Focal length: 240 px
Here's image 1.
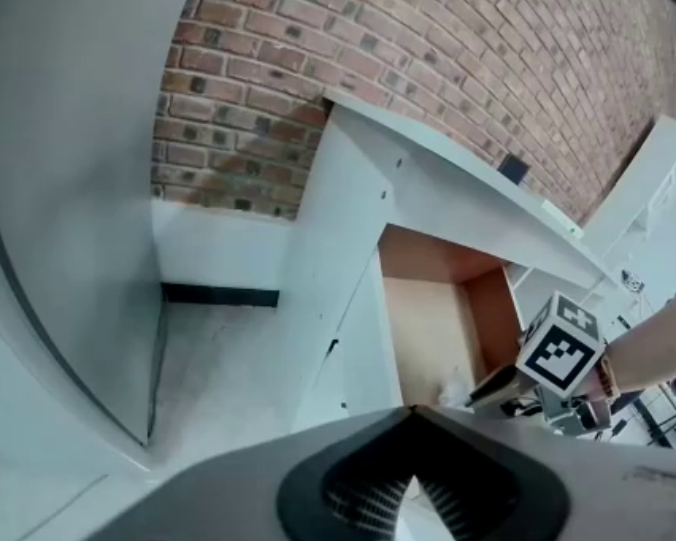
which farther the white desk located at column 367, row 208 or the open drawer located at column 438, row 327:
The open drawer.
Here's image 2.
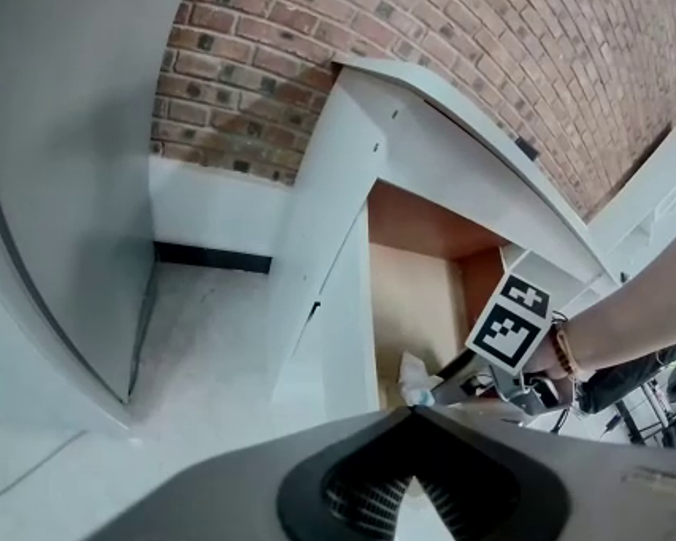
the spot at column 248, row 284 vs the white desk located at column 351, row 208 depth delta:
62.3 cm.
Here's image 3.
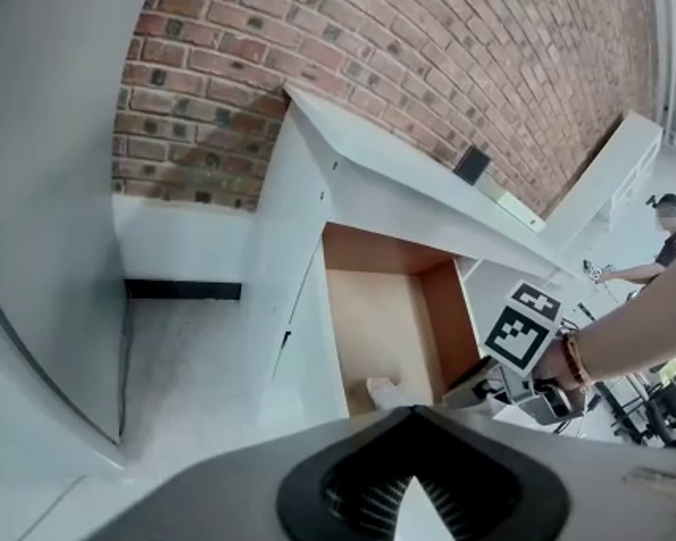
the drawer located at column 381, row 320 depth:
43.1 cm.
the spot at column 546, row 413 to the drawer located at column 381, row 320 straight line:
30.4 cm.
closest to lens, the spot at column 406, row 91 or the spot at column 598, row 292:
The spot at column 406, row 91.
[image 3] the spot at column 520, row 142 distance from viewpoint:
86.2 cm.
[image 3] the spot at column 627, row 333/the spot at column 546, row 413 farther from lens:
The spot at column 546, row 413.
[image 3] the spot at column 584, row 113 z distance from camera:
77.2 cm.
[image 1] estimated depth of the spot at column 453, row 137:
70.0 cm.
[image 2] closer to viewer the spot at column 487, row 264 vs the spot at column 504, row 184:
The spot at column 504, row 184.
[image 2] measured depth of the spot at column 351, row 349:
23.1 cm.
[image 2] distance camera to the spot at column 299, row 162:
71.9 cm.
